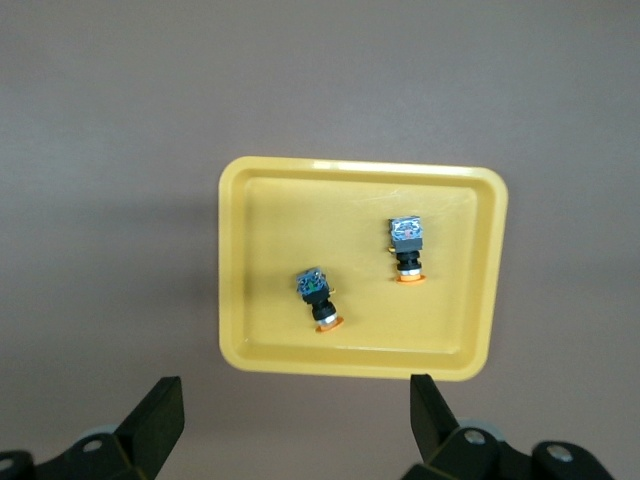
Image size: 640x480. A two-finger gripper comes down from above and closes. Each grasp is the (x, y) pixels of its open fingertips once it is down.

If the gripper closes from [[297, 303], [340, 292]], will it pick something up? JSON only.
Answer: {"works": true}

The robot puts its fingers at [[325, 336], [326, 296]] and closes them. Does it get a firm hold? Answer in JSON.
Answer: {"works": false, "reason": "finger_hits_object"}

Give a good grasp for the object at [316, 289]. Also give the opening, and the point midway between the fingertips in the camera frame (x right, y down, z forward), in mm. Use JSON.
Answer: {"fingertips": [[300, 304], [339, 289]], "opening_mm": 53, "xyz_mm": [-3, 70, 485]}

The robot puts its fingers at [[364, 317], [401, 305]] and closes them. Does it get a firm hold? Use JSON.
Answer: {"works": false, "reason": "misses"}

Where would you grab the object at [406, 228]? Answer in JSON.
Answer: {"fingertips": [[378, 251], [427, 244]]}

